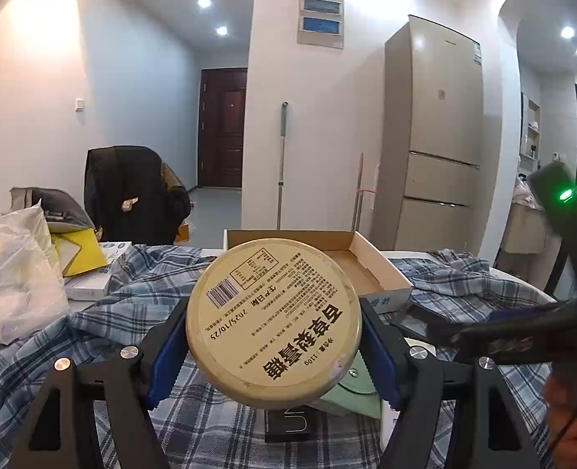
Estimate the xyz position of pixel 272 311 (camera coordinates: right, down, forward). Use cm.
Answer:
(-0.6, 2.8, 8.9)

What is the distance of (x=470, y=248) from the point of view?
5.022 feet

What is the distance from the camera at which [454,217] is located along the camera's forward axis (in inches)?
50.35

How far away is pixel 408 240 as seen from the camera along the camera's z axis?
1.341 m

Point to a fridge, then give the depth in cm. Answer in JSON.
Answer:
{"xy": [432, 140], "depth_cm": 113.2}

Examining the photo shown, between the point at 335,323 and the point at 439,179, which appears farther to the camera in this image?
the point at 439,179

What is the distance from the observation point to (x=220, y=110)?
12.631ft

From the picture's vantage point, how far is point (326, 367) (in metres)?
0.078

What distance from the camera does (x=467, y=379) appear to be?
2.34 inches

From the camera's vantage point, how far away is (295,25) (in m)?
1.309

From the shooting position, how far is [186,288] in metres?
0.296

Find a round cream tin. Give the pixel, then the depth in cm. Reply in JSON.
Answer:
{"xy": [274, 322], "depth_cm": 8.6}

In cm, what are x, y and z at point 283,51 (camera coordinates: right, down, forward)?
(-1.6, -122.5, 138.8)

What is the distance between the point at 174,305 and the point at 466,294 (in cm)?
43.7

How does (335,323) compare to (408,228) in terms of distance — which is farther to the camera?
(408,228)

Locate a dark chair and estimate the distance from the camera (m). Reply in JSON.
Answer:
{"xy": [133, 194], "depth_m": 1.201}

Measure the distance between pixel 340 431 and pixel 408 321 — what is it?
0.190 meters

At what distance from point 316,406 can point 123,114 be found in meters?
2.611

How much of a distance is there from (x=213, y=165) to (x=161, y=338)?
446.3 cm

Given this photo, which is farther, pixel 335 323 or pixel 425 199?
pixel 425 199

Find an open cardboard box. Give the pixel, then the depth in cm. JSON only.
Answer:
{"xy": [373, 268], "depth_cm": 40.2}
